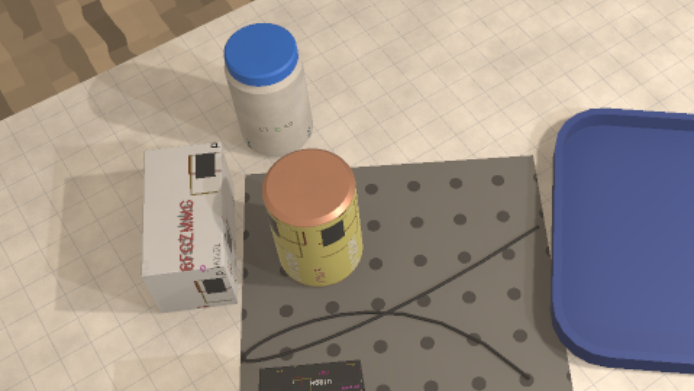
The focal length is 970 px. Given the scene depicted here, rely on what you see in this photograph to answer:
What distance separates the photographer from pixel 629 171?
2.891 ft

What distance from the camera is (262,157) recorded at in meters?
0.923

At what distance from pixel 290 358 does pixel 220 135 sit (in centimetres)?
24.3

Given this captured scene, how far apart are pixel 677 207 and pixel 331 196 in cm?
32.6

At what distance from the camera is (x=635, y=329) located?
31.40 inches

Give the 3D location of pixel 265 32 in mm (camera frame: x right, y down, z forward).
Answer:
(-70, -141, 847)

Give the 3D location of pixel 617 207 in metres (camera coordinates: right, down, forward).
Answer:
(0.246, 0.011, 0.861)

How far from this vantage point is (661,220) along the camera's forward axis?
85.1 centimetres

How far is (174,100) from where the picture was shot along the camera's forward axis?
0.967 meters

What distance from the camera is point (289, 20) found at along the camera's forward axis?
101.3cm

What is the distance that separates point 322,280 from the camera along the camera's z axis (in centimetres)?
83.1

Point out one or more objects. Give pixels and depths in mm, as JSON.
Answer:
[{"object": "box", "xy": [189, 228], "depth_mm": 805}, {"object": "can", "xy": [313, 216], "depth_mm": 754}, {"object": "tray", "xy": [693, 246], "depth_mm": 835}]

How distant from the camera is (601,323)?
31.60 inches
